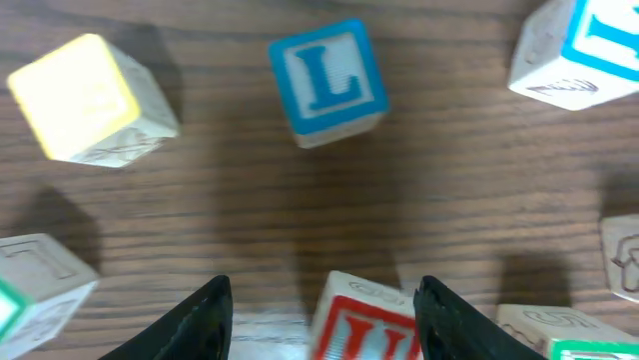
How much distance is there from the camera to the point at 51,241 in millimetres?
121

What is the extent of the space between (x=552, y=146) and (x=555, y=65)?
0.038 metres

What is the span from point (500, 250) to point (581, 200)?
38 mm

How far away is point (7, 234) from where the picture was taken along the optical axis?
0.125 m

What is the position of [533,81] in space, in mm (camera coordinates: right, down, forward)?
(77, -36, 116)

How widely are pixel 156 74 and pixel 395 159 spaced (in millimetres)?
100

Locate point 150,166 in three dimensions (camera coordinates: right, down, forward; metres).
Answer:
(-0.067, -0.005, 0.126)

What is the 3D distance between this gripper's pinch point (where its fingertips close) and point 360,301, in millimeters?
13

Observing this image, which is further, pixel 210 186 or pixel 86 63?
pixel 210 186

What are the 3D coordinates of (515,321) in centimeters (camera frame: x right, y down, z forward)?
(6.8, 5.0, 11.3)

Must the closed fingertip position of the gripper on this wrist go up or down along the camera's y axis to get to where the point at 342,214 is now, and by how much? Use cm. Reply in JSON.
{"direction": "up", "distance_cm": 2.1}

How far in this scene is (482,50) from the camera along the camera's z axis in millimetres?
129

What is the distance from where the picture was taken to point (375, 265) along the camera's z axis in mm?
125

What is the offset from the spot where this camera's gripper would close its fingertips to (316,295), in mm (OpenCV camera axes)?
(-1, 11, 30)

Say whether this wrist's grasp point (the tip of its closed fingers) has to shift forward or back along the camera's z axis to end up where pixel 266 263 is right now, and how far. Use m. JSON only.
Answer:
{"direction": "forward", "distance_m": 0.030}

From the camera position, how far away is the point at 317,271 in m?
0.125

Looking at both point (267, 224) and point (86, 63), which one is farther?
point (267, 224)

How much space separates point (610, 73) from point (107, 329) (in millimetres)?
196

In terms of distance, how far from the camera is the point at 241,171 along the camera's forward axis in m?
0.127

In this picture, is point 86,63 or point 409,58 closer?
point 86,63

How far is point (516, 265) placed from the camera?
0.412ft

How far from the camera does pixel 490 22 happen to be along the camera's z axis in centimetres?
12.9

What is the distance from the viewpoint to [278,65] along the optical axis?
0.098 m

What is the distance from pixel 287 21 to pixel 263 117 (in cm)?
4.0

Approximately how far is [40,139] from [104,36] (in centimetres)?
4.8
